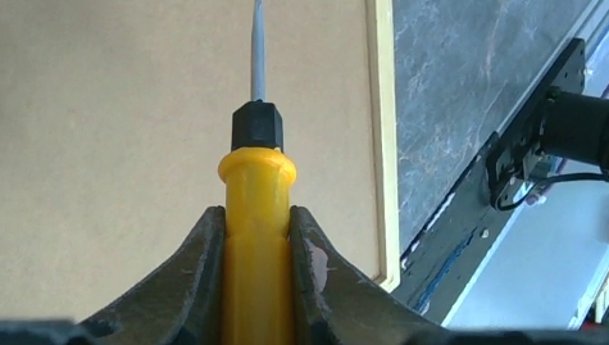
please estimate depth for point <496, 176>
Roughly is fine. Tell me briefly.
The z-distance from the camera to point <496, 176> is 20 inches.
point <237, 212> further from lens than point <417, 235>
No.
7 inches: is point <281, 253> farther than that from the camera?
No.
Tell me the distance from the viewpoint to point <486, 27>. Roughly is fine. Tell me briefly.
Point <486, 27> has a depth from the camera of 17 inches.
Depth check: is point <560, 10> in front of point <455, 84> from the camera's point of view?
No.
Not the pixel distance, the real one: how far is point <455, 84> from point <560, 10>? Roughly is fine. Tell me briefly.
Between point <455, 84> and point <560, 10>, the distance is 8 inches.
